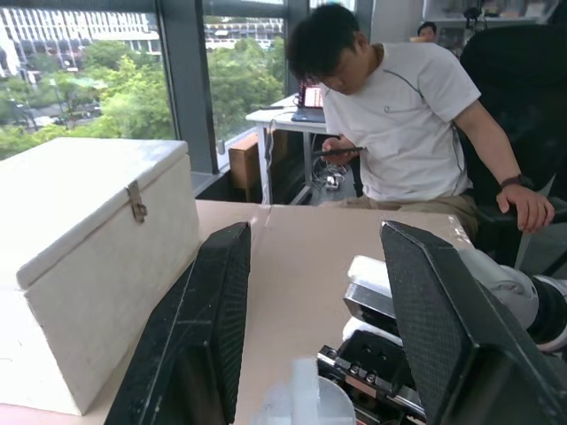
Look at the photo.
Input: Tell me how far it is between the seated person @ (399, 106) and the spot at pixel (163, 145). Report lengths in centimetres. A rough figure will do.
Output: About 75 cm.
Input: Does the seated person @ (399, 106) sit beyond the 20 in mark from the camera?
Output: Yes.
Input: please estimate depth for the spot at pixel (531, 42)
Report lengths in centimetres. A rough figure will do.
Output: About 96 cm.
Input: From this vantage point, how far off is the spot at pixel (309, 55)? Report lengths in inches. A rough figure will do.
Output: About 37 in.
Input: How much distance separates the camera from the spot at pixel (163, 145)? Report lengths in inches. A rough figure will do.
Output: About 20 in.
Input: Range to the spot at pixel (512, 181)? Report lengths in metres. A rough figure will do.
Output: About 0.89 m.
